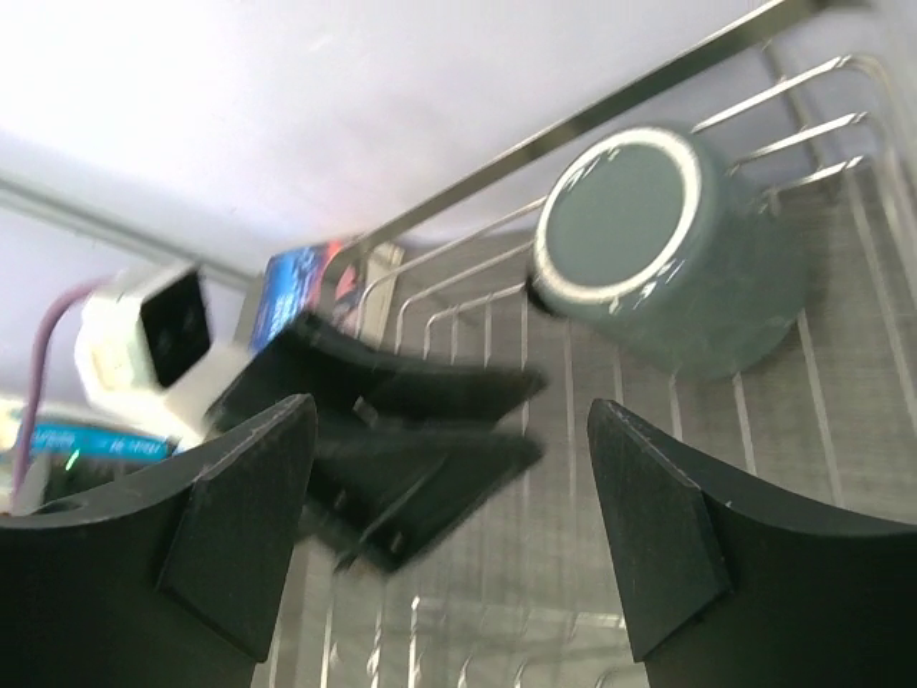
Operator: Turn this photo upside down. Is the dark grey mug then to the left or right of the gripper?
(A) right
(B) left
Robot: (B)
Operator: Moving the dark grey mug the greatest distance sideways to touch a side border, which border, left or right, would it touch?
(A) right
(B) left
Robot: (B)
